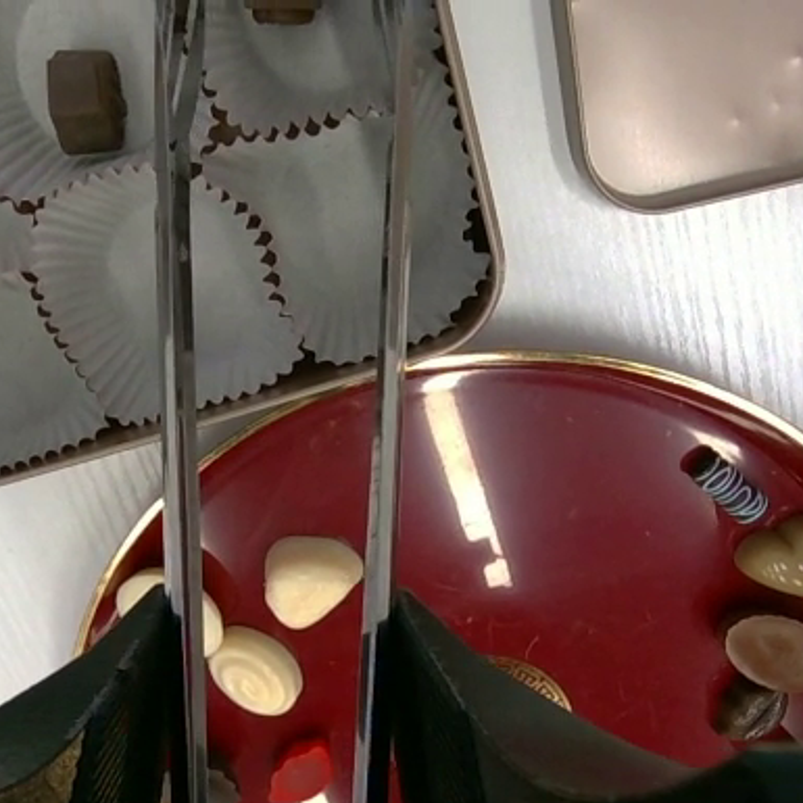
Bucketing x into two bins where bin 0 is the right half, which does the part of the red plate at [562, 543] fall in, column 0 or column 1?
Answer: Column 0.
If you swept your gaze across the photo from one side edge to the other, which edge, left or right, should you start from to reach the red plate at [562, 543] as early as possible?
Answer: Right.
